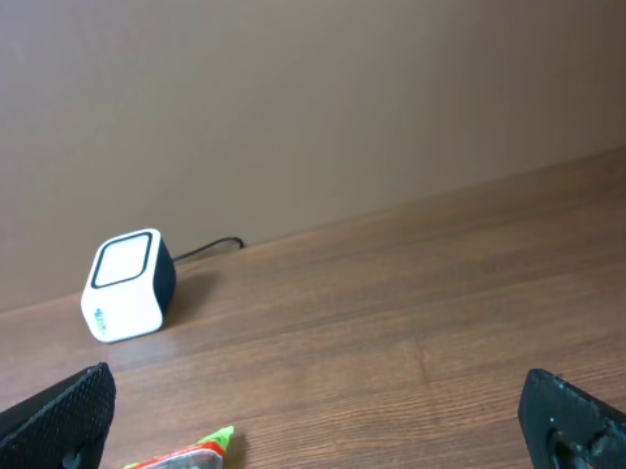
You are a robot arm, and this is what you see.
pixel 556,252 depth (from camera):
42.5cm
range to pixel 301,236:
62.0cm
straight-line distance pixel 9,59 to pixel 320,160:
40.8cm
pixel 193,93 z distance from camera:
54.6cm
